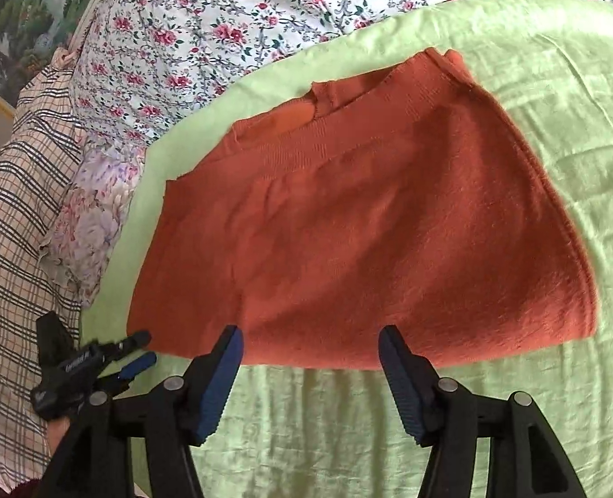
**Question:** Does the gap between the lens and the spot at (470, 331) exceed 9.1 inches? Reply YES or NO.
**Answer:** NO.

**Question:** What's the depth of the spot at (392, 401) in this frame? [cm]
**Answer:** The camera is 15.0 centimetres from the spot at (392, 401).

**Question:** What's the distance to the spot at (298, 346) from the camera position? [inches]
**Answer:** Around 7.7 inches.

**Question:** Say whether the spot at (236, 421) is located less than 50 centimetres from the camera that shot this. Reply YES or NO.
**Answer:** YES.

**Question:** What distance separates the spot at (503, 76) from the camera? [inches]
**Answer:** Close to 6.7 inches.

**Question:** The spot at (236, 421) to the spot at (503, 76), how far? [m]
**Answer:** Approximately 0.421 metres.

